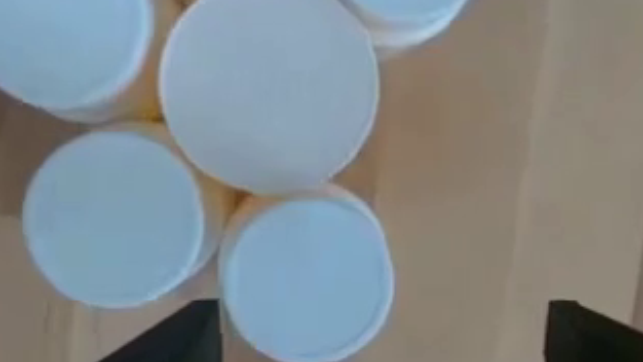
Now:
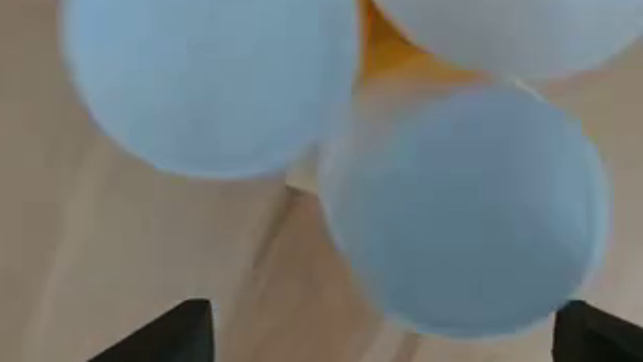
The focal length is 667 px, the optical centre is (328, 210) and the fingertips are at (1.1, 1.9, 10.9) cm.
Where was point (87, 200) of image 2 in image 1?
[77, 355]
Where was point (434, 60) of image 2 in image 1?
[256, 195]
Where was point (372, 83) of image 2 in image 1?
[231, 220]
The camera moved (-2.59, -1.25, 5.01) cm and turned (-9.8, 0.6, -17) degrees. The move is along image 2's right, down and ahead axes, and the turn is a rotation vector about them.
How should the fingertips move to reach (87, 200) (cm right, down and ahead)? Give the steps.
In image 1: (77, 355)
Lens distortion: small
Without the rotation = (77, 355) rotated by (9.8, -0.6, 17) degrees = (58, 161)
Shift in y = 161 - 200 = -39 px
Pixels from centre = 161 - 210 = -49 px
Depth = (focal length · move down - pixels from centre · move ahead) / shift = (667 · (-1.25) - (-49) · 5.01) / (-39) = (-833.75 - (-245.49)) / (-39) = -588.26 / (-39) = 15.1 cm
Right of the camera = (x - centre x) · depth / focal length = (87 - 328) · 15.1 / 667 = -5.5 cm
Down from the camera = (y - centre y) · depth / focal length = (200 - 210) · 15.1 / 667 = -0.2 cm
From the fingertips = (right, down, depth) - fingertips = (-5.5, -0.2, 15.1) - (1.1, 1.9, 10.9) = (-6.6, -2.1, 4.2) cm
Between the fingers? no
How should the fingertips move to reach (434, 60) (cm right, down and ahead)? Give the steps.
In image 1: (256, 195)
Lens distortion: small
Without the rotation = (256, 195) rotated by (9.8, -0.6, 17) degrees = (272, 59)
Shift in x = 272 - 434 = -162 px
Pixels from centre = 272 - 328 = -56 px
Depth = (focal length · move right - pixels from centre · move ahead) / shift = (667 · (-2.59) - (-56) · 5.01) / (-162) = (-1727.53 - (-280.56)) / (-162) = -1446.97 / (-162) = 8.9 cm
Right of the camera = (x - centre x) · depth / focal length = (434 - 328) · 8.9 / 667 = 1.4 cm
Down from the camera = (y - centre y) · depth / focal length = (60 - 210) · 8.9 / 667 = -2.0 cm
From the fingertips = (right, down, depth) - fingertips = (1.4, -2.0, 8.9) - (1.1, 1.9, 10.9) = (0.3, -3.9, -2.0) cm
Between the fingers? no
